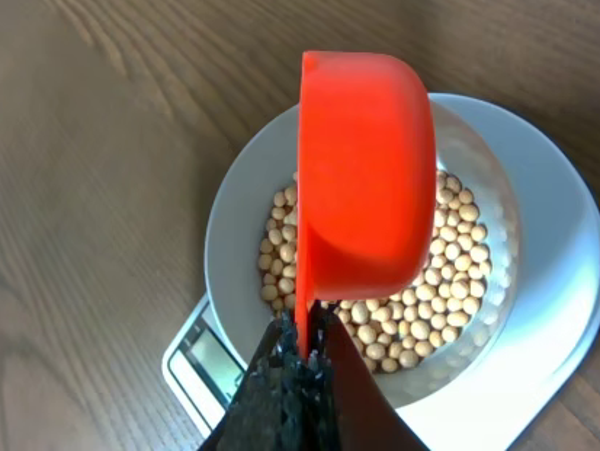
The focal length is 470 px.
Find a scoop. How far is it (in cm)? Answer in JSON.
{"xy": [365, 150], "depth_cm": 9.1}
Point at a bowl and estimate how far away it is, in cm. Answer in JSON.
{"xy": [259, 175], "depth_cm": 20.7}
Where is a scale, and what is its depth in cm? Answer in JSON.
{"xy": [478, 412], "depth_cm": 18.1}
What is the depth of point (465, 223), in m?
0.187
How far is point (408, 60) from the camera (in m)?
0.273
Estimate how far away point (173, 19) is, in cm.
37.1
